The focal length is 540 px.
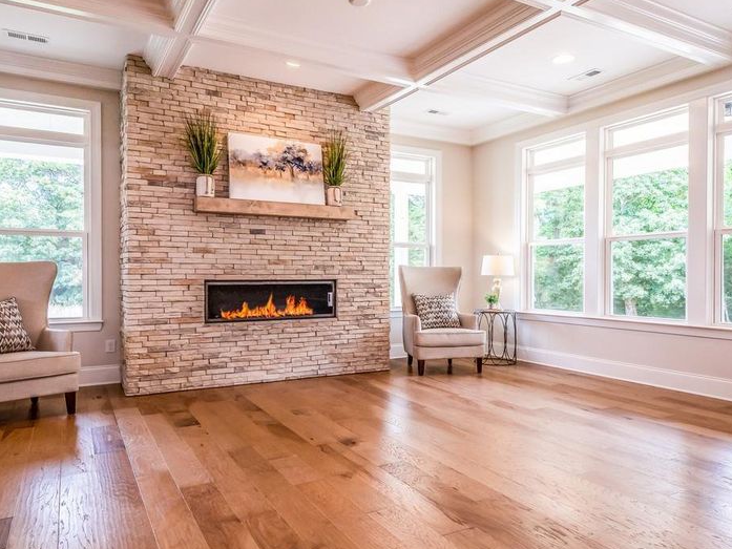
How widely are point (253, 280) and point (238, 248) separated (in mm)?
331

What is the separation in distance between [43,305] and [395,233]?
12.5 feet

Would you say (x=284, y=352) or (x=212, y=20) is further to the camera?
(x=284, y=352)

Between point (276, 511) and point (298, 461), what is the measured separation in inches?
23.9

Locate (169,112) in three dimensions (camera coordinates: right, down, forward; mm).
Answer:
(-1711, -1408, 4673)

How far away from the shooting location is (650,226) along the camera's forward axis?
5083mm

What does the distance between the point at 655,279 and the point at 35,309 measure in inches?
211

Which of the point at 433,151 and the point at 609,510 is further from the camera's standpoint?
the point at 433,151

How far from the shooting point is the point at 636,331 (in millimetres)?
5092

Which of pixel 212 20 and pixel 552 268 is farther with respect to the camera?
pixel 552 268

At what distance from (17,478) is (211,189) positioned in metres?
2.70

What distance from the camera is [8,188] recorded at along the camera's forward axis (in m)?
4.63

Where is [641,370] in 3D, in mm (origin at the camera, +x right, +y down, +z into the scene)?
(2543, 883, 5024)

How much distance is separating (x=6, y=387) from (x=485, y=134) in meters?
5.57

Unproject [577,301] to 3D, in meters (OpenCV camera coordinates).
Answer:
(2.26, 0.29, 5.81)

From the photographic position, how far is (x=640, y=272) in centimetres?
519

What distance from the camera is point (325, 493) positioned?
2433 millimetres

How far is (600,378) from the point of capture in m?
5.22

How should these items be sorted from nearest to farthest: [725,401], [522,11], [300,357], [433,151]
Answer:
[522,11], [725,401], [300,357], [433,151]

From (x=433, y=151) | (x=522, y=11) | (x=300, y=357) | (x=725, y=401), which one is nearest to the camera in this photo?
(x=522, y=11)

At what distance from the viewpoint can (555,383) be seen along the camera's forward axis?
4.94 metres

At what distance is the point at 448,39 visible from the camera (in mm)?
4201

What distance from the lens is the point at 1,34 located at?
409 cm
